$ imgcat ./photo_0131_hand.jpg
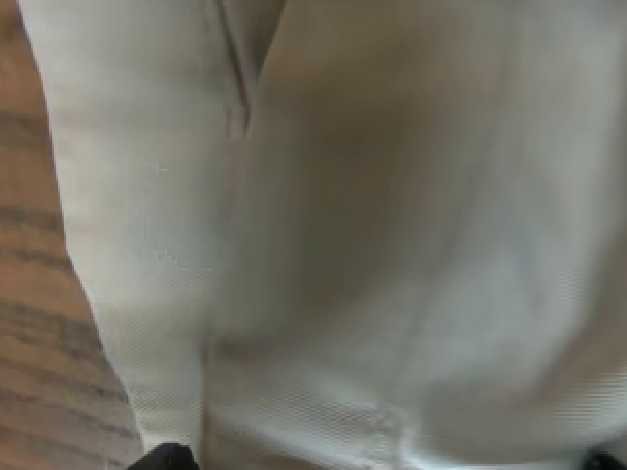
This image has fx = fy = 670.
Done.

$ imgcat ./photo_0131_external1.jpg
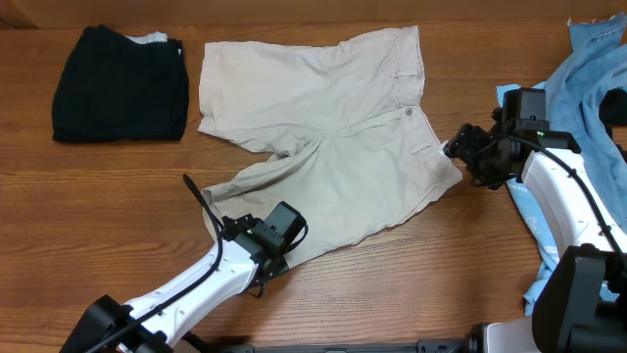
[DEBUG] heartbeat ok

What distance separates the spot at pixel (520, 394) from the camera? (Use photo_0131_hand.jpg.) 8.8 cm
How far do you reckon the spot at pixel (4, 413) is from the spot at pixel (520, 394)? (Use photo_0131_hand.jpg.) 8.2 cm
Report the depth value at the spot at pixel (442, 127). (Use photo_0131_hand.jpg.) 8.1 cm
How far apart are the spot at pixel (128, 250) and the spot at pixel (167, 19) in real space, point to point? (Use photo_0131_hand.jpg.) 3.2 cm
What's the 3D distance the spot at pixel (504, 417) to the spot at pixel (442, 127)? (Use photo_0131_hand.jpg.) 4.1 cm
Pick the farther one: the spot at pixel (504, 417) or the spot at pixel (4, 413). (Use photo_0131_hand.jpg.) the spot at pixel (4, 413)
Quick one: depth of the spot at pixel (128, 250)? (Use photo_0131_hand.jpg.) 9.7 cm
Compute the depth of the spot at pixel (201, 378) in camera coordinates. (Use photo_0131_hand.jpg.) 9.9 cm
